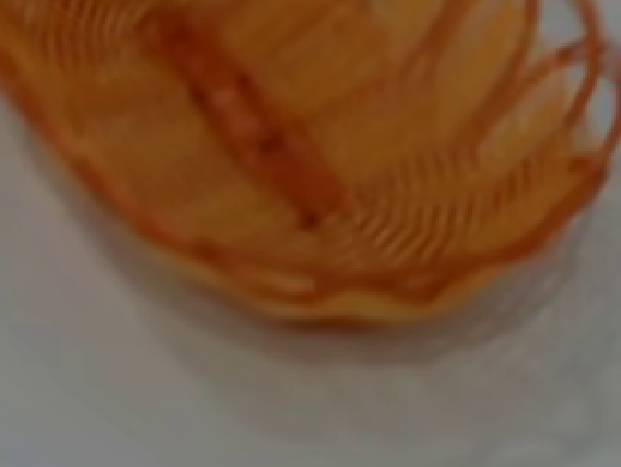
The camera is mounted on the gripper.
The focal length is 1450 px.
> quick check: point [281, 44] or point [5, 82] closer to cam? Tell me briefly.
Point [5, 82], I think.
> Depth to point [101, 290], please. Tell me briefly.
It's about 31.1 centimeters away.
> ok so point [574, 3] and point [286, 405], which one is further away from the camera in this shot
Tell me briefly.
Point [574, 3] is more distant.
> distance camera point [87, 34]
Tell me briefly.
Looks like 35.8 centimeters.
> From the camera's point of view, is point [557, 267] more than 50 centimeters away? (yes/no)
no
